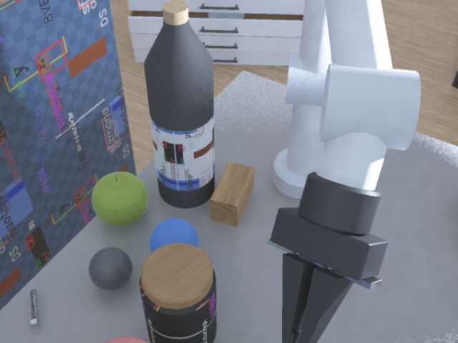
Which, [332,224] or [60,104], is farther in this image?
[60,104]

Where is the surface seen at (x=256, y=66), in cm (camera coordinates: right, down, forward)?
(12.6, -47.8, 250.4)

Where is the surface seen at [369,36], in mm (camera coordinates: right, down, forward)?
(127, -122, 494)

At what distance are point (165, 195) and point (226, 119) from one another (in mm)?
219

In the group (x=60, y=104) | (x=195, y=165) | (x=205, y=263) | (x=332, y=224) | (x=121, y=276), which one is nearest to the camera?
(x=332, y=224)

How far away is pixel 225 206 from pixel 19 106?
0.527m

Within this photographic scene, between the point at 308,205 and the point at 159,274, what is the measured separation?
0.647 ft

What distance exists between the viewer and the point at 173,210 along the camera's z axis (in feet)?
2.720

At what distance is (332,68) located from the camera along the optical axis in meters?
0.472

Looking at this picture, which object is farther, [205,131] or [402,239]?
[402,239]

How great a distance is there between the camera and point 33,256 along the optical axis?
1292 millimetres

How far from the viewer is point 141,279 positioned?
588mm

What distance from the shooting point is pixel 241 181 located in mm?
809

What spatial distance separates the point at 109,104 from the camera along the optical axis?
1.326 metres

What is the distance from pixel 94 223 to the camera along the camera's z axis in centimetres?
81.0

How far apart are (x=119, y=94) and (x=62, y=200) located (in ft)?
0.950

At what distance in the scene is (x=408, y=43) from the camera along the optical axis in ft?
8.714
